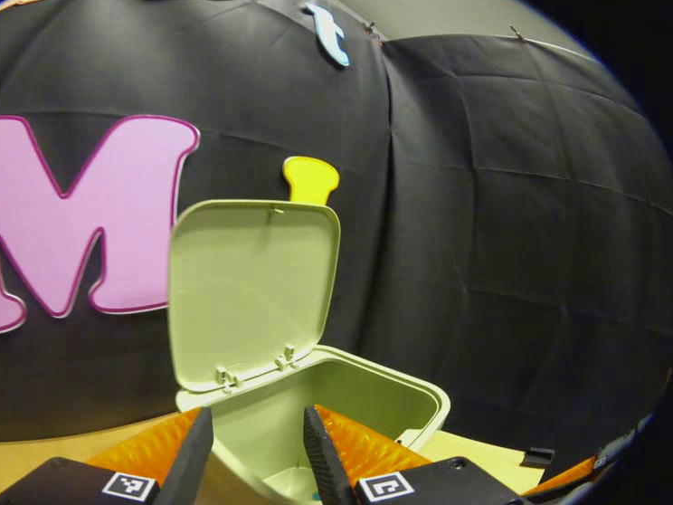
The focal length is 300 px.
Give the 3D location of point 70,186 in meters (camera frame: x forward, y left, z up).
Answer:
(0.223, 0.296, 0.101)

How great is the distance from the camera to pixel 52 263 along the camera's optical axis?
0.699 ft

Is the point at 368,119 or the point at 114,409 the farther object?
the point at 368,119

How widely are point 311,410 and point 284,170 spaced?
476 millimetres

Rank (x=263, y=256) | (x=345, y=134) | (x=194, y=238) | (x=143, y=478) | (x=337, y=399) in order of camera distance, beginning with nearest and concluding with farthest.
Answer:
(x=143, y=478)
(x=194, y=238)
(x=263, y=256)
(x=337, y=399)
(x=345, y=134)

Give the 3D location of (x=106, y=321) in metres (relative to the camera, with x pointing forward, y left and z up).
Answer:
(0.285, 0.301, -0.102)

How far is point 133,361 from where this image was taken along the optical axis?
0.33 m

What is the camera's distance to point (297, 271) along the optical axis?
11.29 inches

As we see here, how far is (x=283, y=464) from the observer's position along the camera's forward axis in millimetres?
326

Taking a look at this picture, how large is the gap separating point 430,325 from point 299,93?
725 mm

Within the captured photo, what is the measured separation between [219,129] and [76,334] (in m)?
0.41

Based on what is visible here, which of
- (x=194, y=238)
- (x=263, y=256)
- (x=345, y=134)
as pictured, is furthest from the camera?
(x=345, y=134)

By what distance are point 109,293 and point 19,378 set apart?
0.706 ft

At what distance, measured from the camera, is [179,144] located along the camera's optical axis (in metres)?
0.34

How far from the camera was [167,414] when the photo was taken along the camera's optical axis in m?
0.39

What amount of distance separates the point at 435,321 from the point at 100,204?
0.80m

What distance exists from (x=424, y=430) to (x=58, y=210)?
17.71 inches

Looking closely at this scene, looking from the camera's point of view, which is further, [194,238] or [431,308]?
[431,308]

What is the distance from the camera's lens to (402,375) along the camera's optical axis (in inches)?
10.73

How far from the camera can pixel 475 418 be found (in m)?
0.74

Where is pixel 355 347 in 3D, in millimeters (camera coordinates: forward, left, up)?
(805, -65, -306)

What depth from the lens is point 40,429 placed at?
18.5 centimetres

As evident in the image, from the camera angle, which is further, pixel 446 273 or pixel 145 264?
pixel 446 273
